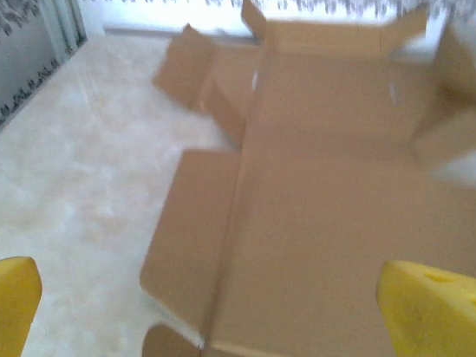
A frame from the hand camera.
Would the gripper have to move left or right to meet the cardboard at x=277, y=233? Looks like right.
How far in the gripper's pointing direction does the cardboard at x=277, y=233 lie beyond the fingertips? 11.8 centimeters forward.
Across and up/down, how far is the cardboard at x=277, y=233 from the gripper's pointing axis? Shift 4.8 centimeters right and 8.2 centimeters down.
